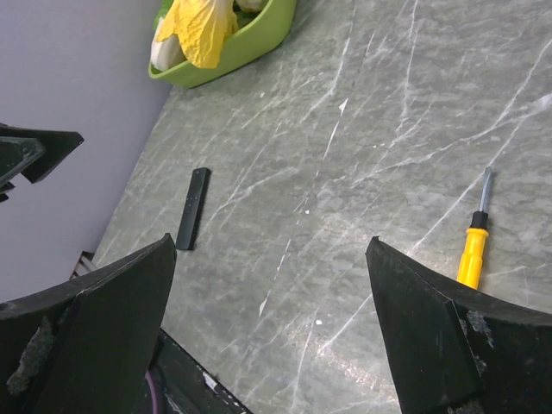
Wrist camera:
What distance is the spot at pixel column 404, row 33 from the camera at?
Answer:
Its depth is about 463 mm.
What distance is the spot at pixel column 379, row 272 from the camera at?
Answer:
Its depth is about 130 mm.
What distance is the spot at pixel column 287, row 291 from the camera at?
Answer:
Its depth is about 434 mm.
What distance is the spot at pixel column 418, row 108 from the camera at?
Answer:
Its depth is about 412 mm.
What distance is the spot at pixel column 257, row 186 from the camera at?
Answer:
Its depth is about 530 mm.
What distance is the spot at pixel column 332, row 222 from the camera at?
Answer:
Its depth is about 431 mm.
